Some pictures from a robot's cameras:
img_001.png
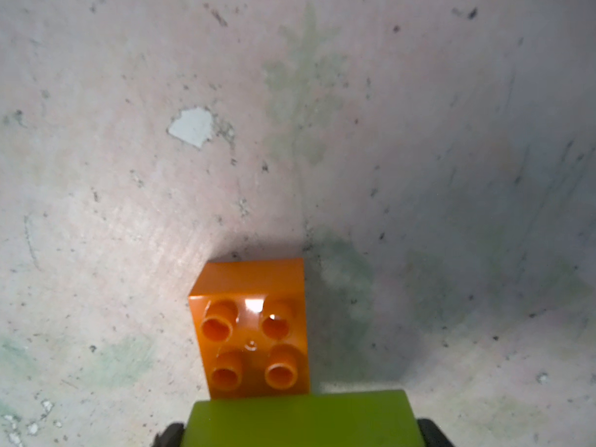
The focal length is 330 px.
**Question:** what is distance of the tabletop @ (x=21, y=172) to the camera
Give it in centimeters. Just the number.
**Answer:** 9.9

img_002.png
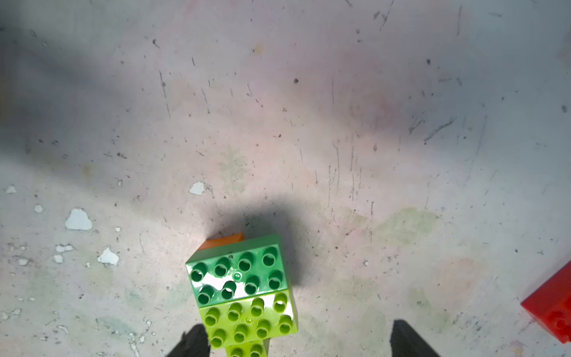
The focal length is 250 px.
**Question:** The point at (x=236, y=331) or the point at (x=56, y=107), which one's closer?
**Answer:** point at (x=236, y=331)

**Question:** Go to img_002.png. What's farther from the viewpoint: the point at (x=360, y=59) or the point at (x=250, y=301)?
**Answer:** point at (x=360, y=59)

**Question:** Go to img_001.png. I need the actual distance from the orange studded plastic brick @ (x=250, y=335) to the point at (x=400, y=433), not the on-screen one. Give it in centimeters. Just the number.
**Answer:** 4.3

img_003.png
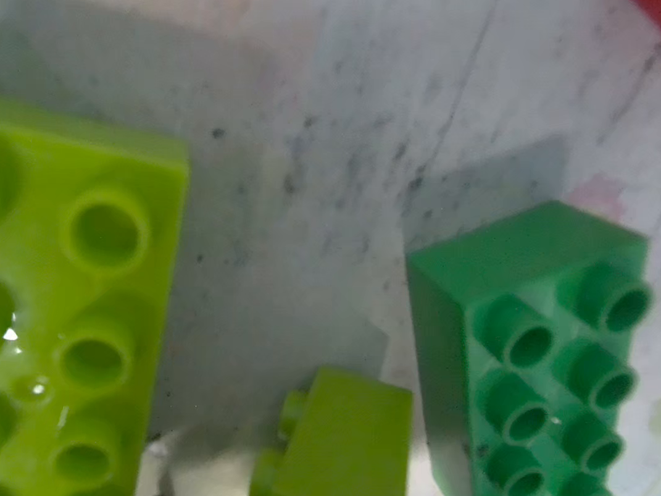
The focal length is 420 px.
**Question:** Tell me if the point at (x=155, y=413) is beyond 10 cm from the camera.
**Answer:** no

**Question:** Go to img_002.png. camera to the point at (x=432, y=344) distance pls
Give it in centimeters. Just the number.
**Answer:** 20.9

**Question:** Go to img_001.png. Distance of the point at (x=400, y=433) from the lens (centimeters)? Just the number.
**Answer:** 7.8

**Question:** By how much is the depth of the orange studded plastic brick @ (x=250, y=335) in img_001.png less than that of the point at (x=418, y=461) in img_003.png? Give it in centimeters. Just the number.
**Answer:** 2.4

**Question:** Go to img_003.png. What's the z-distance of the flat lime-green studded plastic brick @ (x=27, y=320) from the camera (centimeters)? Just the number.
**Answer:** 4.6

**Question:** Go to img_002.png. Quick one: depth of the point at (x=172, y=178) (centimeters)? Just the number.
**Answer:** 20.1

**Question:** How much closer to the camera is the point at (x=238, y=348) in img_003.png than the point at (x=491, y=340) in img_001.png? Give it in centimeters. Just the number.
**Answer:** 3.8

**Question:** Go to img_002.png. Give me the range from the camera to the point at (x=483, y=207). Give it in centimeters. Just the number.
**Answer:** 19.3

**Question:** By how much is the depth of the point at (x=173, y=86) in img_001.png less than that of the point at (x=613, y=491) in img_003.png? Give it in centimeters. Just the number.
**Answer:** 5.0

